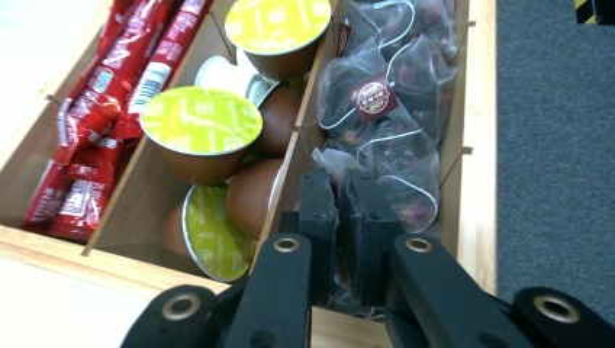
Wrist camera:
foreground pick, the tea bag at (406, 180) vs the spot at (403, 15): the tea bag at (406, 180)
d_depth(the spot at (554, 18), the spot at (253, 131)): 89.7 cm
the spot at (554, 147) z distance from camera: 85.5 cm
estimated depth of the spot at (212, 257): 15.0 cm
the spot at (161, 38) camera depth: 18.2 cm
